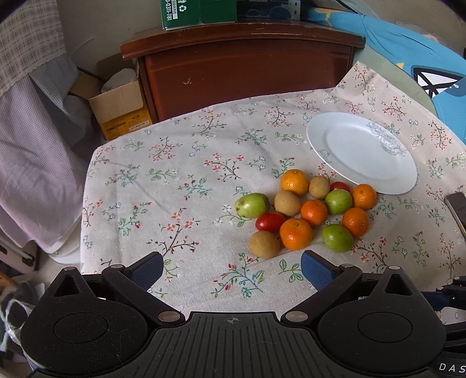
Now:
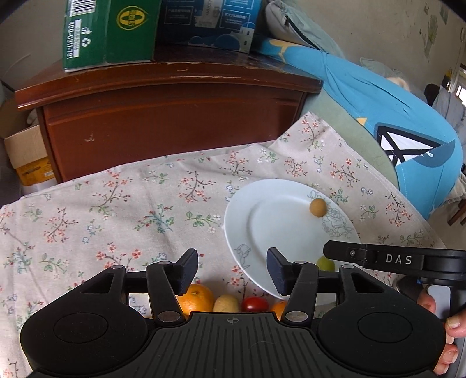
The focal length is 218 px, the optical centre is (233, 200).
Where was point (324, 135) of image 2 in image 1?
[373, 80]
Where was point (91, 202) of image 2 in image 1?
[191, 130]
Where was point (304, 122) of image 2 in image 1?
[355, 69]
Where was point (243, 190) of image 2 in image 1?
[316, 117]
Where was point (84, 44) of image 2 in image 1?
[181, 9]
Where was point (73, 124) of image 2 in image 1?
[173, 70]
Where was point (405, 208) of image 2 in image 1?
[445, 133]
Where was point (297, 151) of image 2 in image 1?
[353, 95]
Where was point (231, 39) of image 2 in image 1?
[283, 10]
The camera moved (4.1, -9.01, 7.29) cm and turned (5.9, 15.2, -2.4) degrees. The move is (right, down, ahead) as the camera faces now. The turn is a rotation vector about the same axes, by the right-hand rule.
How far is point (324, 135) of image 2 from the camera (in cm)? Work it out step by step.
In image 1: (373, 80)
Lens distortion: too large to triangulate
Depth ~ 37.5 cm
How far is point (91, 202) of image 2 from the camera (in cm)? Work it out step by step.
In image 1: (191, 130)
Lens distortion: too large to triangulate
Depth ~ 25.6 cm
